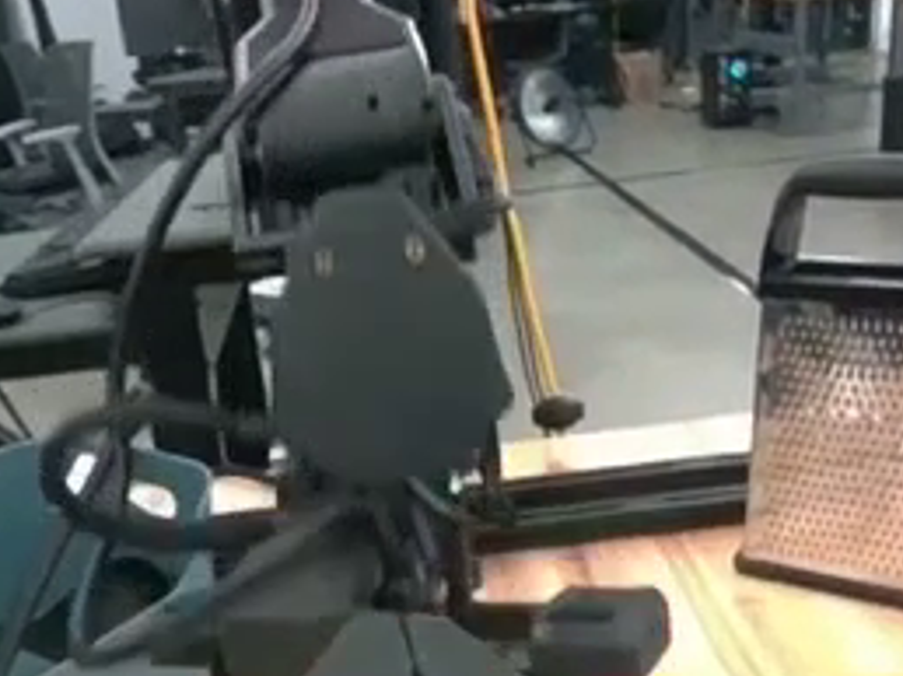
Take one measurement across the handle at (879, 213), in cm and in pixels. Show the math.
Actual span ≈ 7.0 cm
Endpoints: (874, 289), (883, 156)
Span in the image = √((883 − 874)² + (289 − 156)²) = 133 px
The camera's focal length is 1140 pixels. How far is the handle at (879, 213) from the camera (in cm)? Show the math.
Distance = focal length × actual span / span in the image = 1140 × 7.0 / 133 = 60.0 cm
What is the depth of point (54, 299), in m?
1.303
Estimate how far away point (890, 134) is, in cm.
514.1
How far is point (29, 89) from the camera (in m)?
5.369
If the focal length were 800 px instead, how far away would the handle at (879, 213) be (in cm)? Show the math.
Distance = focal length × actual span / span in the image = 800 × 7.0 / 133 = 42.1 cm
